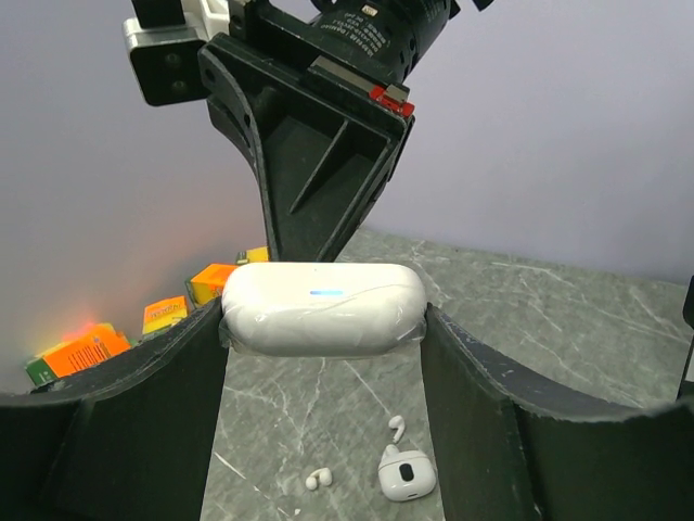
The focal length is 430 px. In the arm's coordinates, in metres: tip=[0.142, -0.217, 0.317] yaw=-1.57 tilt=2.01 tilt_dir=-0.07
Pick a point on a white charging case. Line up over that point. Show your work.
White charging case: at (336, 309)
Going straight down, the gripper lands at: (328, 313)
Error right in the picture: about 0.006 m
Error up in the picture: about -0.019 m
Picture right, in the arm's axes = (cos(yaw), sin(yaw)) = (cos(-1.57), sin(-1.57)) = (0.001, -1.000)
Picture up, in the arm's axes = (-sin(yaw), cos(yaw)) = (1.000, 0.001)
Move = error right * picture right + error up * picture up = 0.006 * (0.001, -1.000) + (-0.019) * (1.000, 0.001) = (-0.019, -0.006) m
Goal = tip + move = (0.142, -0.217) + (-0.019, -0.006) = (0.123, -0.223) m
Length of the move = sqrt((-0.019)^2 + (-0.006)^2) = 0.01992 m
Lined up to begin with (within 0.02 m)? 0.01992 < 0.02, so yes
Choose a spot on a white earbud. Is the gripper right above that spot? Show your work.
White earbud: at (321, 477)
Going straight down, the gripper lands at: (328, 313)
Error right in the picture: about -0.066 m
Error up in the picture: about 0.174 m, after correcting for the viewing angle (in raw pixels, the point is below the landing spot)
Picture right, in the arm's axes = (cos(yaw), sin(yaw)) = (cos(-1.57), sin(-1.57)) = (0.001, -1.000)
Picture up, in the arm's axes = (-sin(yaw), cos(yaw)) = (1.000, 0.001)
Move = error right * picture right + error up * picture up = -0.066 * (0.001, -1.000) + 0.174 * (1.000, 0.001) = (0.174, 0.066) m
Goal = tip + move = (0.142, -0.217) + (0.174, 0.066) = (0.316, -0.151) m
Length of the move = sqrt(0.174^2 + 0.066^2) = 0.186 m
Lined up (within 0.02 m)? 0.186 >= 0.02, so no
